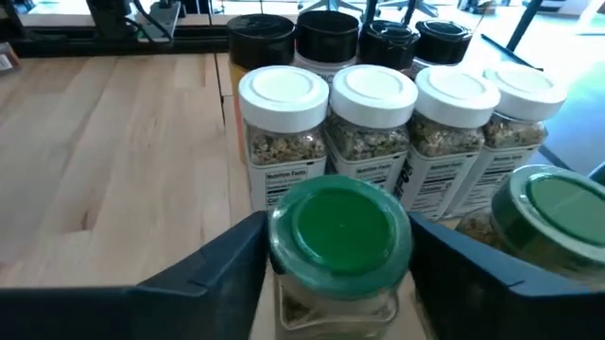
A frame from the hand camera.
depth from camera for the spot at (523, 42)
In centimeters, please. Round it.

284cm or so.

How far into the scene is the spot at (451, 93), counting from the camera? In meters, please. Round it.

It's roughly 0.16m from the lens.

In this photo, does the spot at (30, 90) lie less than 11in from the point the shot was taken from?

no

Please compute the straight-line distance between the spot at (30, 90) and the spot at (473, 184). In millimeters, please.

The distance is about 523mm.

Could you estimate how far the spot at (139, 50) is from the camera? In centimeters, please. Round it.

Approximately 48cm.

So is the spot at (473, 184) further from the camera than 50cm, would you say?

no

